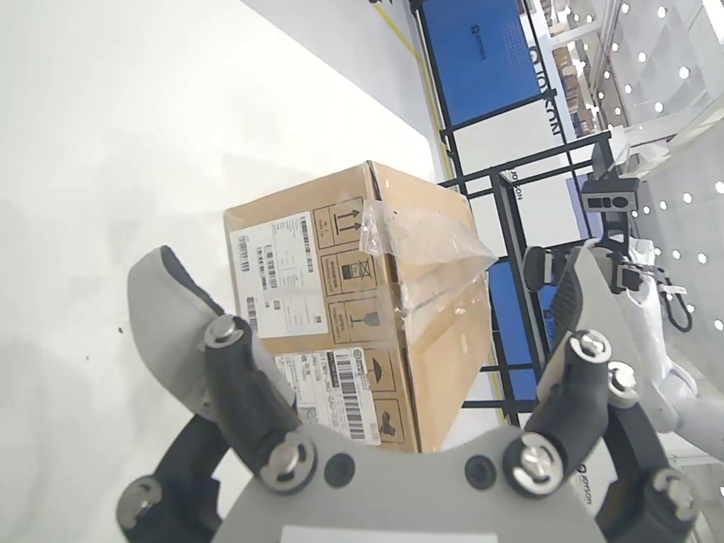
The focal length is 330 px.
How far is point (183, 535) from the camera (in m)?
0.062
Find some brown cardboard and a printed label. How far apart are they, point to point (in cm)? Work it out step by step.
Brown cardboard: at (426, 344), depth ≈ 27.2 cm
Printed label: at (276, 255), depth ≈ 28.4 cm
Difference across the image ≈ 14.8 cm
Depth difference = 28.4 - 27.2 = 1.2 cm
Total distance = √(difference across the image² + depth difference²) = √(14.8² + 1.2²) = 14.8 cm
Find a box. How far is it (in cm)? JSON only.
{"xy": [359, 278], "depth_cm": 25.3}
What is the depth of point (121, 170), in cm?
23.8
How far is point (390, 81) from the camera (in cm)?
259.5
